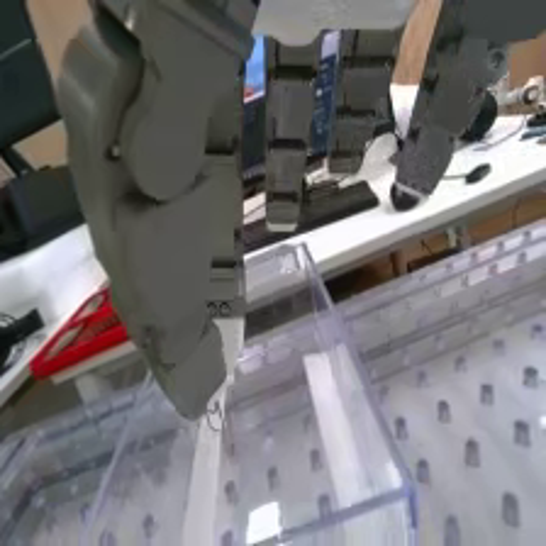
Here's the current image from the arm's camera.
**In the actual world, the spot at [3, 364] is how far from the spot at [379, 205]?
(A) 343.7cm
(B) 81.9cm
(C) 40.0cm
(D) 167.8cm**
(B)

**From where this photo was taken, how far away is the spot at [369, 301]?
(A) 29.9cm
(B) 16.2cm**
(A)

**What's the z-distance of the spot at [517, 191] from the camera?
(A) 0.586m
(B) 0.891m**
(A)

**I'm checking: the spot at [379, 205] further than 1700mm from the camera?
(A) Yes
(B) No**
(B)

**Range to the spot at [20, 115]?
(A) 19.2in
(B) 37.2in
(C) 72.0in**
(B)

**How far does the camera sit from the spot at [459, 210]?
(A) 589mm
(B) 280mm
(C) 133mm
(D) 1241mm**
(A)

